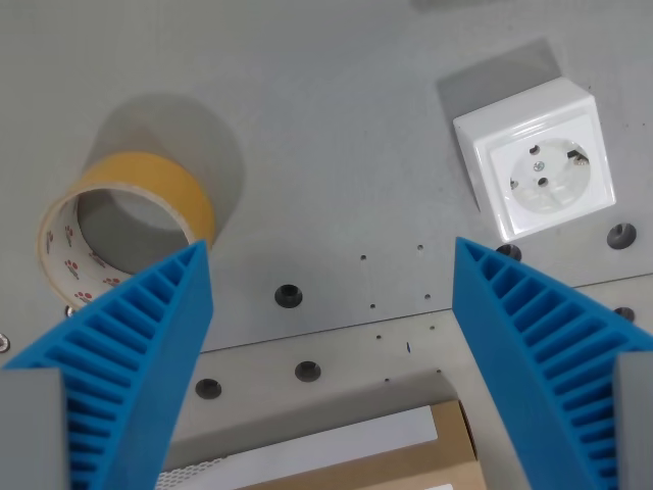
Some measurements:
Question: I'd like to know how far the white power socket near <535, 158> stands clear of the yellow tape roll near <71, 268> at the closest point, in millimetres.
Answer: Approx. 145 millimeters

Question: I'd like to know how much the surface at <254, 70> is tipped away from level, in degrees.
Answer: Approx. 0°

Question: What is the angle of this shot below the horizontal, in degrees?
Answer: Approx. 64°

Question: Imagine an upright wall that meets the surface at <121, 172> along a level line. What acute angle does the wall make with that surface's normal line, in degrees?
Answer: Approx. 89°

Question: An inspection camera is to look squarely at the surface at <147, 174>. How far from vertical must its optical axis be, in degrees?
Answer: Approx. 90°

